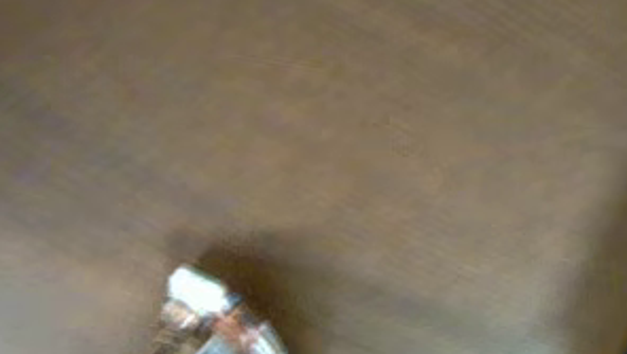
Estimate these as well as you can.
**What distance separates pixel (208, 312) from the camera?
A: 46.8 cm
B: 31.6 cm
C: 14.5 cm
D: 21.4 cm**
B

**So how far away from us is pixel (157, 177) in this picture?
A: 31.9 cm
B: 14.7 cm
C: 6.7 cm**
A

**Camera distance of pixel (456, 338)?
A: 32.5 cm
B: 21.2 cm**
A

